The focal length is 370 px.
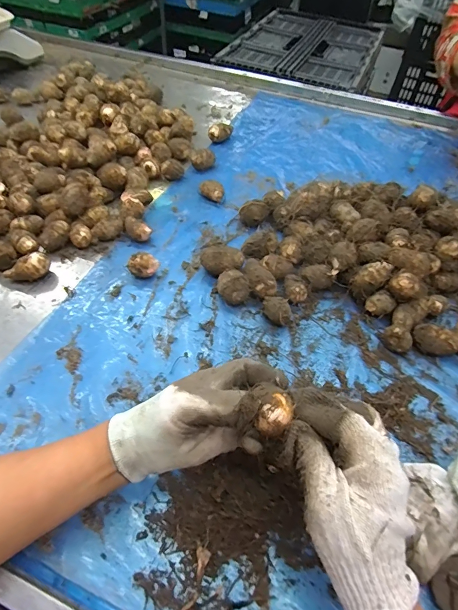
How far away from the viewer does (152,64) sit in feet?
3.372

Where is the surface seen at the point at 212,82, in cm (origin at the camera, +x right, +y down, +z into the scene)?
(-4.4, -58.2, 97.1)

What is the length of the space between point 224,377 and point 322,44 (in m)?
1.221

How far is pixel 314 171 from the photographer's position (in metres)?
0.738

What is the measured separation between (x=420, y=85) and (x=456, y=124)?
1.171m

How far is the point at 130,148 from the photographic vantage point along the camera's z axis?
0.674m

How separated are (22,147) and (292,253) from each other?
532 mm

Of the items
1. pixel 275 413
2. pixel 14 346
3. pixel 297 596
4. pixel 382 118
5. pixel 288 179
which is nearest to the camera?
pixel 275 413

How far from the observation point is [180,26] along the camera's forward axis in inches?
73.79

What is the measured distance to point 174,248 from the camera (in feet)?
1.887

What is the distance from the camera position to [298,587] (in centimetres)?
32.3

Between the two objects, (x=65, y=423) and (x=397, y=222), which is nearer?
(x=65, y=423)

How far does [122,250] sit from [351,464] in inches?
17.56

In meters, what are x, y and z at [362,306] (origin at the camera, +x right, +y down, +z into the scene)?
(0.185, 0.002, 0.515)

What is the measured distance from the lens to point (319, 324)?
19.89 inches

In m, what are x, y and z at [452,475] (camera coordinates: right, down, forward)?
(0.222, 0.170, 0.370)

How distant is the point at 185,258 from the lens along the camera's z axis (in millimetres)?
563

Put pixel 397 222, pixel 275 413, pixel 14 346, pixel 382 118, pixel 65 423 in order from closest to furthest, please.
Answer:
pixel 275 413, pixel 65 423, pixel 14 346, pixel 397 222, pixel 382 118

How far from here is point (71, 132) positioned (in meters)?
0.704

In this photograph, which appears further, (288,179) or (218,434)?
(288,179)

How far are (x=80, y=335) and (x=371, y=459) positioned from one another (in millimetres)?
368

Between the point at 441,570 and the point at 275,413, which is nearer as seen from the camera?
the point at 275,413

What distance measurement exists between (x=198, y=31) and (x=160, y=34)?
196 mm
